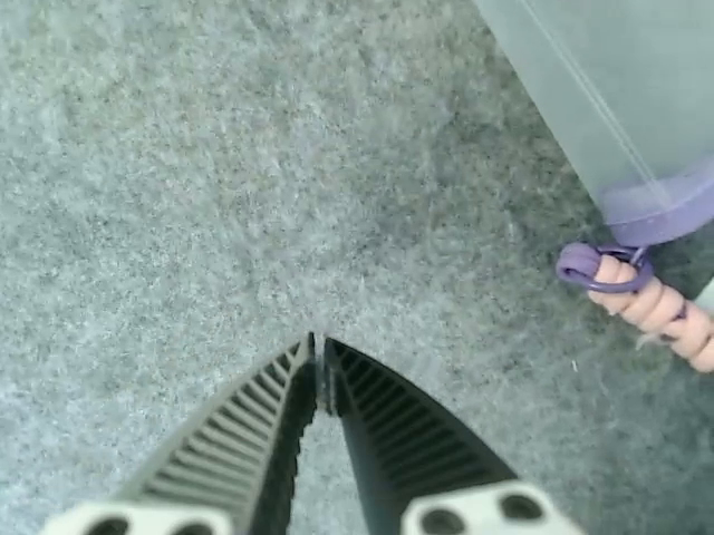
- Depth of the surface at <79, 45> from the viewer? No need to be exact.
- 18 cm
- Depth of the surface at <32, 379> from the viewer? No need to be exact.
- 20 cm
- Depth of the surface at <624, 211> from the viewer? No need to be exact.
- 15 cm
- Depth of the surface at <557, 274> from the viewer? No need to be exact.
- 17 cm
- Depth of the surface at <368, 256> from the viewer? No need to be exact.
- 17 cm
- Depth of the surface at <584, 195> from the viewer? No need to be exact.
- 16 cm
